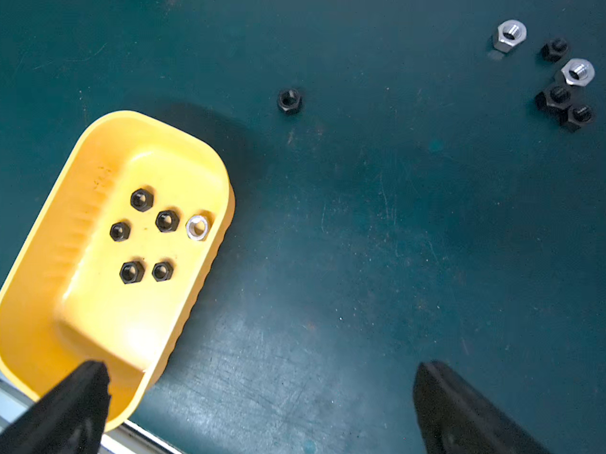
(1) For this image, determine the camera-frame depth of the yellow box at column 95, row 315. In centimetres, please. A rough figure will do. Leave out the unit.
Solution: 31
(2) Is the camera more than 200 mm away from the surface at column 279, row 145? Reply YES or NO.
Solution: YES
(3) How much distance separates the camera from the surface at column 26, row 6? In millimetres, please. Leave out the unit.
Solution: 366
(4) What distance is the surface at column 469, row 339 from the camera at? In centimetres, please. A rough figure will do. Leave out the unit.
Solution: 31
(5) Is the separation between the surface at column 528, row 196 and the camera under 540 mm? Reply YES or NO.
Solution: YES
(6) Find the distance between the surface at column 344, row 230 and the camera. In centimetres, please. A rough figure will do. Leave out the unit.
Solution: 33
